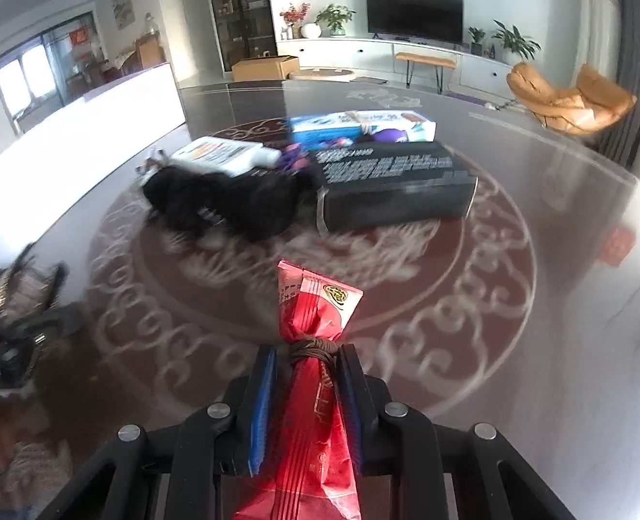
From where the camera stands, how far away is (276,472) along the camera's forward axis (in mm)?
71

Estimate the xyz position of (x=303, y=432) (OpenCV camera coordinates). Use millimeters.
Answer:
(-5, 55, 83)

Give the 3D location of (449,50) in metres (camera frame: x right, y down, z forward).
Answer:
(1.129, -1.796, 1.894)

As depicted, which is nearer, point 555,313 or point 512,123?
point 555,313

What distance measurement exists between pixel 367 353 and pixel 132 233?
20.5 centimetres

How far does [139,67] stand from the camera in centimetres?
295.9

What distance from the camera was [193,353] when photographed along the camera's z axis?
5.41 inches

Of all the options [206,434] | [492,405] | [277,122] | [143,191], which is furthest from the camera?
[277,122]

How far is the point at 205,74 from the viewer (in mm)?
3351

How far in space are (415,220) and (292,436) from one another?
0.152 m

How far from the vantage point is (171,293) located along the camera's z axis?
0.165 metres

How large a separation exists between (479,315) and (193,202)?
180 millimetres

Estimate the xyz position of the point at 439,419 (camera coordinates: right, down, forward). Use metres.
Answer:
(0.053, 0.068, 0.109)

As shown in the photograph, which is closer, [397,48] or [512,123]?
[512,123]

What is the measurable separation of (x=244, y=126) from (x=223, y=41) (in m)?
3.642

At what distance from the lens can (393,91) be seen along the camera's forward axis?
42.6 centimetres

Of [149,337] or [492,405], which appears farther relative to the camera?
[149,337]

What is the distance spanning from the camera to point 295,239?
190 millimetres

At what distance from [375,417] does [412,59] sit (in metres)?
2.632

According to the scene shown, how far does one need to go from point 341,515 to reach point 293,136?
0.870 feet

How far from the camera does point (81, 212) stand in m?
0.249

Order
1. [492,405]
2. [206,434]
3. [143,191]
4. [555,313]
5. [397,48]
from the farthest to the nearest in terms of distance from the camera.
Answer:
[397,48] > [143,191] > [555,313] > [492,405] > [206,434]

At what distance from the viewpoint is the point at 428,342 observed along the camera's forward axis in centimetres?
13.6
